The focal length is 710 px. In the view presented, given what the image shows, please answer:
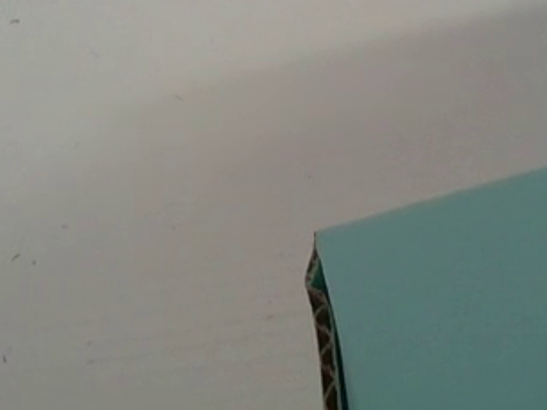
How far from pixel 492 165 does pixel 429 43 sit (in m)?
0.036

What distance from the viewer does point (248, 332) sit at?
15.3cm

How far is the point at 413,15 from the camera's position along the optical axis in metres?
0.175

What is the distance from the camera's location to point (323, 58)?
17.5 centimetres

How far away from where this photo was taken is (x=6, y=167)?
0.587 feet

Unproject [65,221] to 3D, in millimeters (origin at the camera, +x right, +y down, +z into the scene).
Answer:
(-48, 4, 171)

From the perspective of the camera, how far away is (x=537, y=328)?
6.8 centimetres

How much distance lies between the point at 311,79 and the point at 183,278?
5.7cm

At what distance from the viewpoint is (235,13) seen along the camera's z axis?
7.25 inches

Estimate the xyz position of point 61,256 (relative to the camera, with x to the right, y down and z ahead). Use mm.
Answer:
(-48, 12, 168)

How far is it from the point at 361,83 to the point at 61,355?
0.093 m

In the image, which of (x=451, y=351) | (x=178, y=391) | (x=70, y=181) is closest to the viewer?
(x=451, y=351)

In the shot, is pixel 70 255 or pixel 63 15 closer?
pixel 70 255

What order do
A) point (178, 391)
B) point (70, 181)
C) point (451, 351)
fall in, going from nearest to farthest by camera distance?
point (451, 351), point (178, 391), point (70, 181)

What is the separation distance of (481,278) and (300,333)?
0.259ft

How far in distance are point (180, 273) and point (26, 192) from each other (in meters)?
0.044

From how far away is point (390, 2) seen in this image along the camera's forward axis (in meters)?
0.177

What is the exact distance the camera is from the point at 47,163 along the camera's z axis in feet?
0.582

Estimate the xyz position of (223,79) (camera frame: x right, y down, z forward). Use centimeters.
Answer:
(-1.2, -3.1, 17.8)

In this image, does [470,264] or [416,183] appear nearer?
[470,264]

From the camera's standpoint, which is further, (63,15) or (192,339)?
(63,15)

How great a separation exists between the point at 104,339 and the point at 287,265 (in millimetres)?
43

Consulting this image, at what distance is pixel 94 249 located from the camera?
0.548 feet
